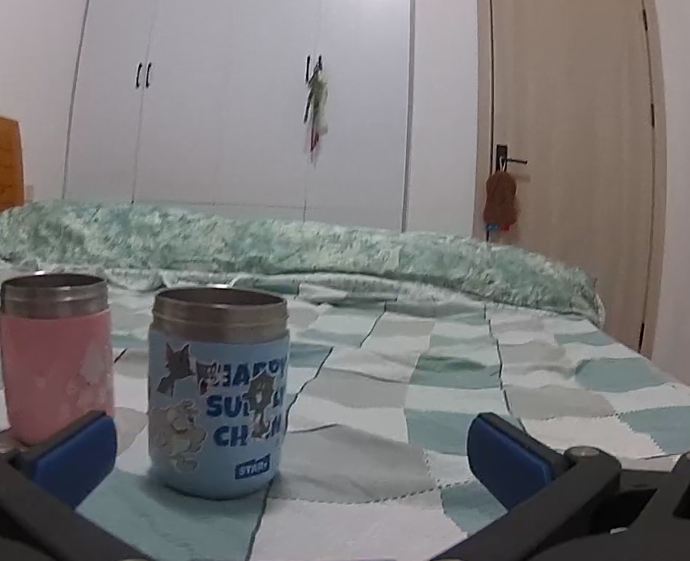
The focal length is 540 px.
The distance between the camera and the spot at (369, 134) comes out to 2.36 metres.
The distance between the camera and the spot at (628, 288) comes out to 2.27 metres.
The distance between the camera and the spot at (428, 352) comes out to 0.71 metres.
The distance between the camera and the spot at (686, 298) comes out to 2.02 metres.
The distance between the camera and the spot at (523, 192) comes out to 2.30 metres.
